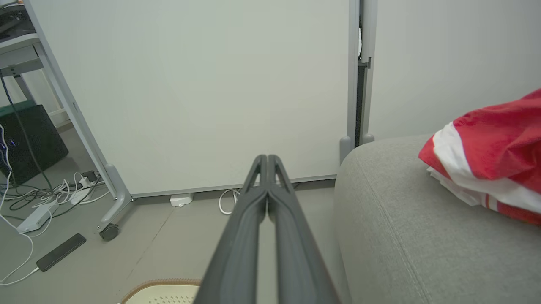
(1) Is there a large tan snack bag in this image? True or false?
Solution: False
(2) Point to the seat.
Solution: (402, 223)
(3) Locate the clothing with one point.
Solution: (499, 160)
